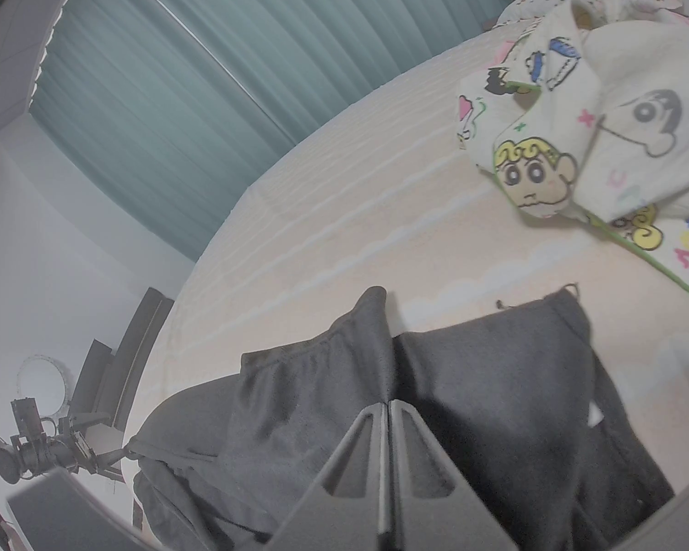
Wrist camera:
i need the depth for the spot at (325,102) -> 122.9 cm
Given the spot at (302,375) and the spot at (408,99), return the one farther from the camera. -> the spot at (408,99)
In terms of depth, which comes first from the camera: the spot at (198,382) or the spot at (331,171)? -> the spot at (198,382)
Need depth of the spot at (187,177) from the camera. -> 164.2 cm
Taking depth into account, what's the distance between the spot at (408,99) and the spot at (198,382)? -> 64.1 cm
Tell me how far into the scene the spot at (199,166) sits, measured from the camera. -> 157.7 cm
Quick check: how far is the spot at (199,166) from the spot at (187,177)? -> 16.4 cm
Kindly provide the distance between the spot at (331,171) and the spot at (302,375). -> 35.5 cm
